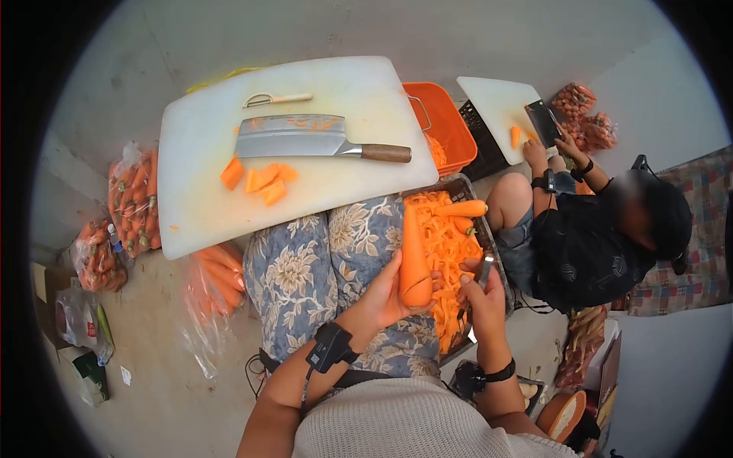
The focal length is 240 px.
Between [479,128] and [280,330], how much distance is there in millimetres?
813

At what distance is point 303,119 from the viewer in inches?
14.47

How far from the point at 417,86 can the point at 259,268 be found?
69.5 centimetres

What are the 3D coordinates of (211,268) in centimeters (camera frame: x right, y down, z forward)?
(-50.5, 7.5, 53.5)

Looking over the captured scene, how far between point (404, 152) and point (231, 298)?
600 millimetres

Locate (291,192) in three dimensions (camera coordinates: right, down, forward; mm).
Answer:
(-159, -83, 359)

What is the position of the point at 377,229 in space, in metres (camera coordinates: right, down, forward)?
(-0.017, -0.022, 0.407)

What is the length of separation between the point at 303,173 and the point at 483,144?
2.107 feet

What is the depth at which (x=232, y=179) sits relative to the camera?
308 millimetres

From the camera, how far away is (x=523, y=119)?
0.673 metres

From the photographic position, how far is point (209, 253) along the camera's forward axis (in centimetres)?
55.2

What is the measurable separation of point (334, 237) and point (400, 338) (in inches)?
8.65

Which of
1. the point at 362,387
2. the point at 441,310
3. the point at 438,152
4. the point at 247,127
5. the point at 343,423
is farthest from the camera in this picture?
the point at 438,152

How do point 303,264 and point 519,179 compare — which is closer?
point 303,264

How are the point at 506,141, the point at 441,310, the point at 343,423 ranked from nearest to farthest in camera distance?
the point at 343,423, the point at 441,310, the point at 506,141

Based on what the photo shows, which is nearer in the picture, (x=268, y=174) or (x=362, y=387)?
(x=362, y=387)

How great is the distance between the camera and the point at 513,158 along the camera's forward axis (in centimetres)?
63.1

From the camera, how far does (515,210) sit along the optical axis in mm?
609

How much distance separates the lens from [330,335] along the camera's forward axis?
0.279 m

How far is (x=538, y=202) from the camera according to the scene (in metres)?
0.567

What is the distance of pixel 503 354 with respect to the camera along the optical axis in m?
0.290

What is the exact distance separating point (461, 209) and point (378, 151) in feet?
1.232

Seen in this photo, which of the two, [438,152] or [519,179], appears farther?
[438,152]
